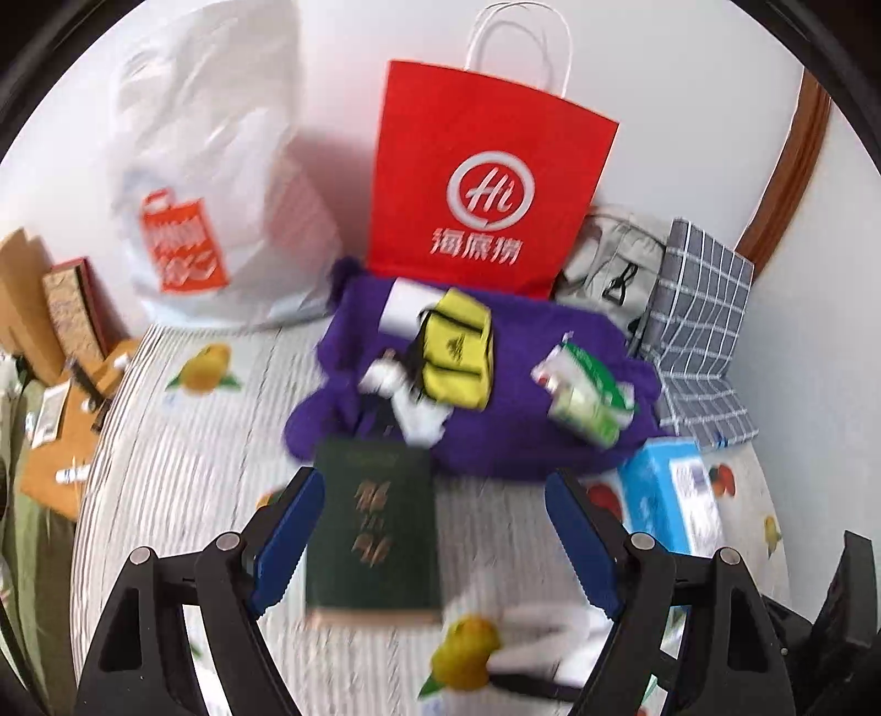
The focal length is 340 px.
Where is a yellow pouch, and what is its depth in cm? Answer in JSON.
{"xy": [455, 353], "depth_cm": 31.3}
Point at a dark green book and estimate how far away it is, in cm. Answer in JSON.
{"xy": [375, 529], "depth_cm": 18.0}
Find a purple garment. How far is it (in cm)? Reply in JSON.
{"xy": [496, 441], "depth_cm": 29.9}
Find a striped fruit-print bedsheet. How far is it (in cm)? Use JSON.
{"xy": [182, 468], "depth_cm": 22.5}
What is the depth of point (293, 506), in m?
0.088
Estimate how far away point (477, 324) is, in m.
0.324
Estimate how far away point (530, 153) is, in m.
0.257
